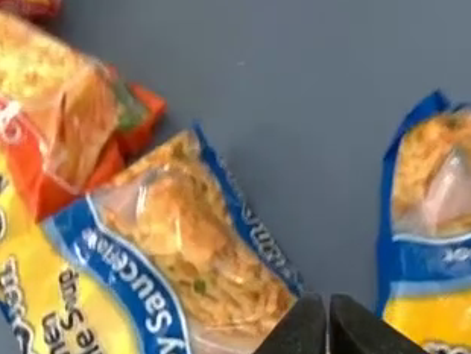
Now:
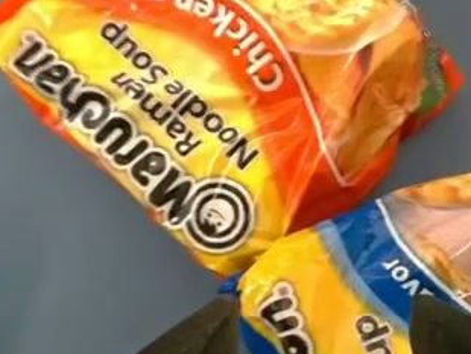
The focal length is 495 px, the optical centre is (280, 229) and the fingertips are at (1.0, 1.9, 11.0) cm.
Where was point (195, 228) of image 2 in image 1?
out of view
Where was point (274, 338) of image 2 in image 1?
[1, 297]
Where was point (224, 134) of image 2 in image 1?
out of view
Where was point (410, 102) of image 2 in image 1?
[109, 124]
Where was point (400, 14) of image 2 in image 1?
[85, 70]
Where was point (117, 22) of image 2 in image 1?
out of view
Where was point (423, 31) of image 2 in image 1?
[105, 76]
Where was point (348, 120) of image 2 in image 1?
[60, 145]
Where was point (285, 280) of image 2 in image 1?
[14, 258]
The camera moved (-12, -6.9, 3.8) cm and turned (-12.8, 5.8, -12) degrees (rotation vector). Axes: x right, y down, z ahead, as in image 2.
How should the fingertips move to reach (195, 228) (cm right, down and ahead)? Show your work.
Same point in image 1: out of view, so can't triangulate
Depth by eye ≈ 14.6 cm
Right of the camera = (x − centre x) × depth ÷ focal length = (195 − 280) × 14.6 ÷ 495 = -2.5 cm
Down from the camera = (y − centre y) × depth ÷ focal length = (228 − 229) × 14.6 ÷ 495 = 0.0 cm
Offset = (right, down, depth) − fingertips = (-2.5, 0.0, 14.6) − (1.0, 1.9, 11.0) = (-3.5, -1.9, 3.6) cm
Would closing now pinch that exact spot? no
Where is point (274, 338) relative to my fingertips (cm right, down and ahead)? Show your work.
Same point in image 1: (1, 297)
Lens distortion: small
Without the rotation = (1, 297) rotated by (12.8, -5.8, 12) degrees = (-69, 118)
Parallax in x = -69 − 274 = -343 px
Pixels from centre = -69 − 280 = -349 px
Depth = (focal length × move right − pixels from centre × move ahead) ÷ parallax = (495 × (-12) − (-349) × 3.8) ÷ (-343) = (-5940 − (-1326.2)) ÷ (-343) = -4613.8 ÷ (-343) = 13.5 cm
Right of the camera = (x − centre x) × depth ÷ focal length = (274 − 280) × 13.5 ÷ 495 = -0.2 cm
Down from the camera = (y − centre y) × depth ÷ focal length = (338 − 229) × 13.5 ÷ 495 = 3.0 cm
Offset = (right, down, depth) − fingertips = (-0.2, 3.0, 13.5) − (1.0, 1.9, 11.0) = (-1.2, 1.1, 2.5) cm
Would closing now pinch that exact spot? no
